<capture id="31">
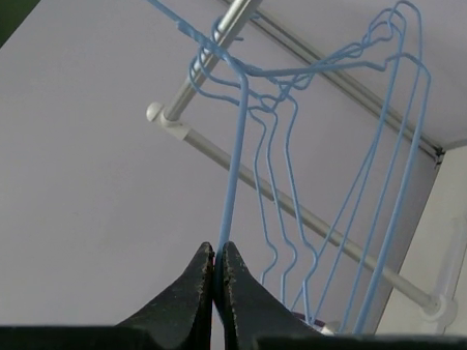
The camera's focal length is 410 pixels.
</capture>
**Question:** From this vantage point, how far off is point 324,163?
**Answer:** About 0.944 meters

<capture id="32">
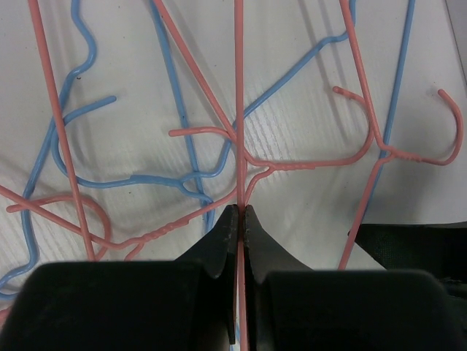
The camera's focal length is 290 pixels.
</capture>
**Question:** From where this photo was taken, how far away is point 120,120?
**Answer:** About 0.185 meters

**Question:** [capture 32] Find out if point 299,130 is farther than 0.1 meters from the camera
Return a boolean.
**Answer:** True

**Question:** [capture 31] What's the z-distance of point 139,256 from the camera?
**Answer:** About 0.784 meters

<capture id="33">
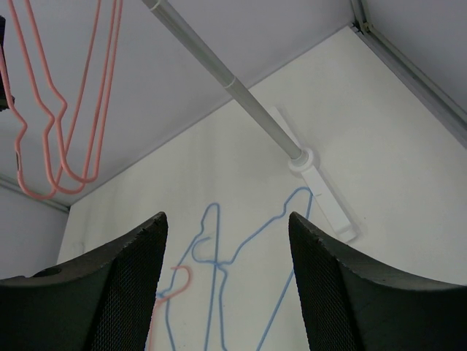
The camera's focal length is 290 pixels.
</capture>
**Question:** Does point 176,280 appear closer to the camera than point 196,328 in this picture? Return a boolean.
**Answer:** False

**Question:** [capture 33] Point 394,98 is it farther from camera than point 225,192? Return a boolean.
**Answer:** False

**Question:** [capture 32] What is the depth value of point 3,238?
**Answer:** About 0.181 meters

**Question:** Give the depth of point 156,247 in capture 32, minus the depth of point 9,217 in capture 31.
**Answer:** -0.524 meters

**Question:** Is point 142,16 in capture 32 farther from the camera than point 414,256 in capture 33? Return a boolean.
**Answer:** False

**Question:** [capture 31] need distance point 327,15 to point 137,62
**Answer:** About 0.407 meters

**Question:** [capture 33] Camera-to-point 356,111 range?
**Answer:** About 0.577 meters

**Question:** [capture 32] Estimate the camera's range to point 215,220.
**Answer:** About 0.210 meters

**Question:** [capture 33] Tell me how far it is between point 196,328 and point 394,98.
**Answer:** About 0.576 meters

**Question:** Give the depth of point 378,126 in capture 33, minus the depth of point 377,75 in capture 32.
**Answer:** 0.312 meters

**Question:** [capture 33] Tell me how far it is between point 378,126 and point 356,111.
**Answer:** About 0.064 meters

